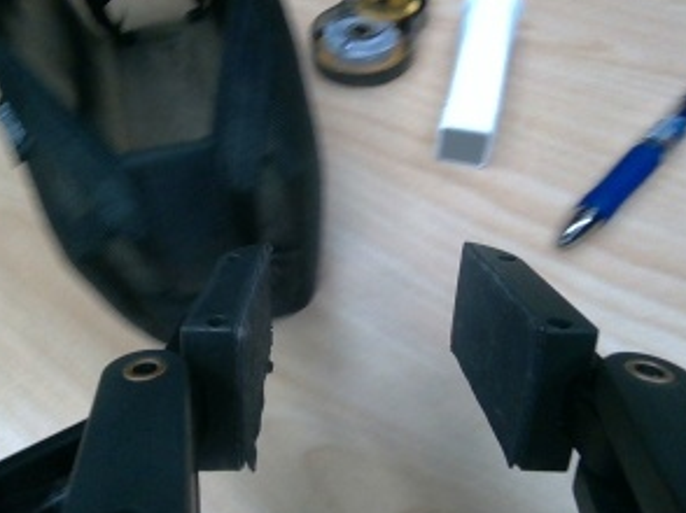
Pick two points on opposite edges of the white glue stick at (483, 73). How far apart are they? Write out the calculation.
Physical span: about 2.0 cm
Endpoints: (455, 68), (506, 78)
Apparent span = sqrt((506 - 455)^2 + (78 - 68)^2) = 52 px
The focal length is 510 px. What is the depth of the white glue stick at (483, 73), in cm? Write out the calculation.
Distance = focal length * physical span / apparent span = 510 * 2.0 / 52 = 19.6 cm
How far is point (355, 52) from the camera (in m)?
0.226
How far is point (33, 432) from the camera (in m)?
0.155
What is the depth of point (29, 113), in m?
0.136
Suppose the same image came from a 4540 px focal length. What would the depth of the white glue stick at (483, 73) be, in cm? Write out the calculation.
Distance = focal length * physical span / apparent span = 4540 * 2.0 / 52 = 174.6 cm
